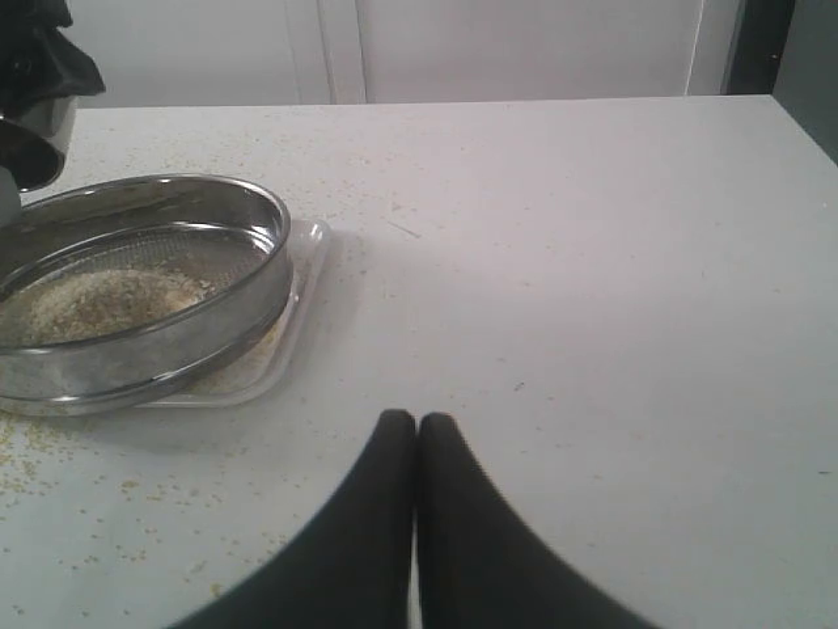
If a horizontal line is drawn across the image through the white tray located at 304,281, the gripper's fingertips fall below it.
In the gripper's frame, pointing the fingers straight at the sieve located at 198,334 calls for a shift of 11 cm left and 7 cm down.
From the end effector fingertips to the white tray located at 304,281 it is 33 cm.
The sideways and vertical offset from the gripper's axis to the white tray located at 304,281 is 7 cm left and 8 cm down.
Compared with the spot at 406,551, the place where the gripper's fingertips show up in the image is higher.
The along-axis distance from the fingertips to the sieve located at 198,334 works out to 21 cm.
